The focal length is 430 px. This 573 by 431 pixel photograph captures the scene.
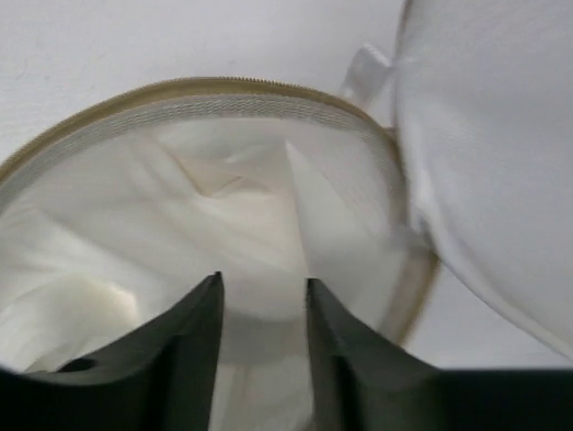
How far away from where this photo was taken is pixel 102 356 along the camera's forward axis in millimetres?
79

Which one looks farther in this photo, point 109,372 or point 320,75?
point 320,75

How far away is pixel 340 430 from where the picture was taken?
0.226ft

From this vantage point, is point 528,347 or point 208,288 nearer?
point 208,288

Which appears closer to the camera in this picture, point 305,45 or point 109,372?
point 109,372

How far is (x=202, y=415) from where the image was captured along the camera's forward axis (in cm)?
11.1

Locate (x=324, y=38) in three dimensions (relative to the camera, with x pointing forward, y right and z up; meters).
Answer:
(0.329, 0.029, 0.133)

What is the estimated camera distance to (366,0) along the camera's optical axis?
34.5cm

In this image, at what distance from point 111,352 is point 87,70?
0.242 meters

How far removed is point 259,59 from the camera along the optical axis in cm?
31.0

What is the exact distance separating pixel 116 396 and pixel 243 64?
28.3 centimetres

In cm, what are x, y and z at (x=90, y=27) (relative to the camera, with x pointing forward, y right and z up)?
(27.5, -12.5, 12.0)

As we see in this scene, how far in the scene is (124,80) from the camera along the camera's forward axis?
0.278m

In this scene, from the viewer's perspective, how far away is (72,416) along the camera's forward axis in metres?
0.047

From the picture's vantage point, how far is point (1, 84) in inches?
10.04

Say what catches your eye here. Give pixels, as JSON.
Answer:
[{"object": "lid", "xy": [513, 155]}, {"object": "laundry bag", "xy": [206, 91]}]

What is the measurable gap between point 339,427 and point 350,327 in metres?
0.029

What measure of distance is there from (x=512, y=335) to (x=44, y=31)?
1.365 ft
